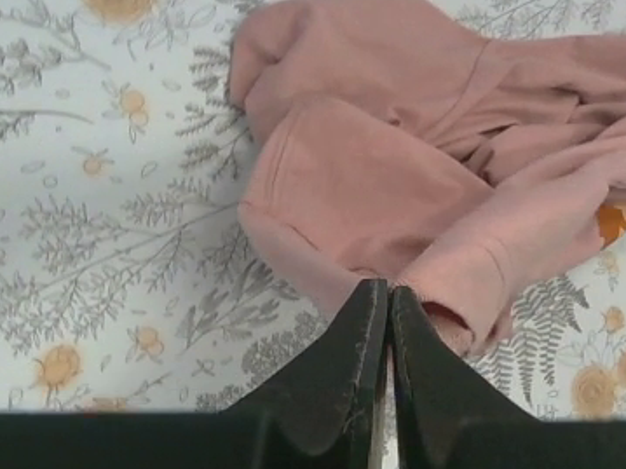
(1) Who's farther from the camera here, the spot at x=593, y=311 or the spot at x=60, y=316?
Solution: the spot at x=593, y=311
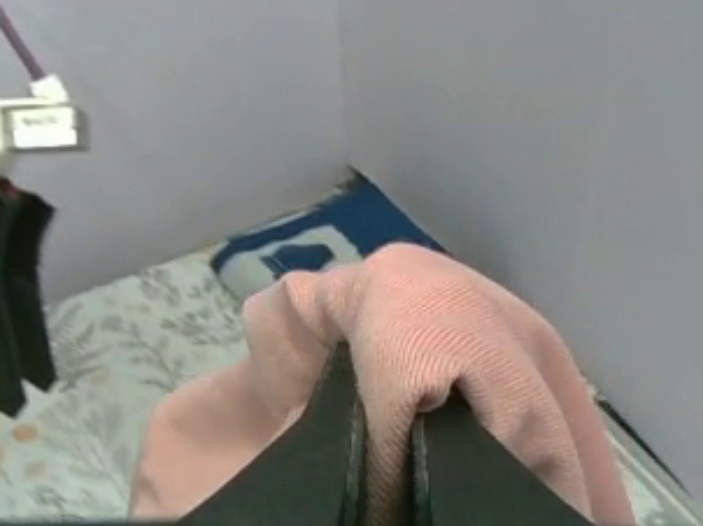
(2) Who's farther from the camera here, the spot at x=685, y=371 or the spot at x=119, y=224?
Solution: the spot at x=119, y=224
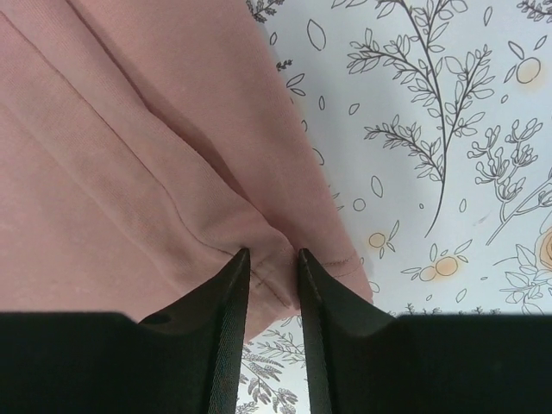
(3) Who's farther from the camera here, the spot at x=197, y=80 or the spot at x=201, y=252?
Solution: the spot at x=201, y=252
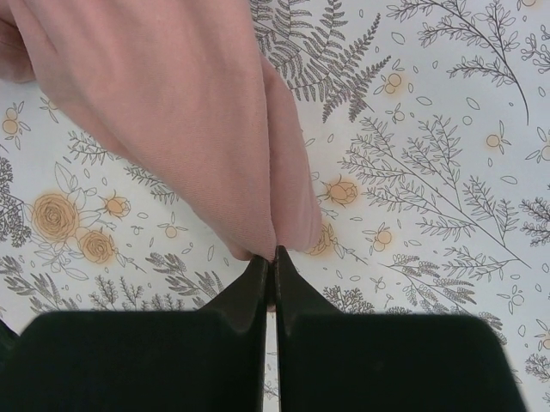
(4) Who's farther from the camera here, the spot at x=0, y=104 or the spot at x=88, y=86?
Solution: the spot at x=0, y=104
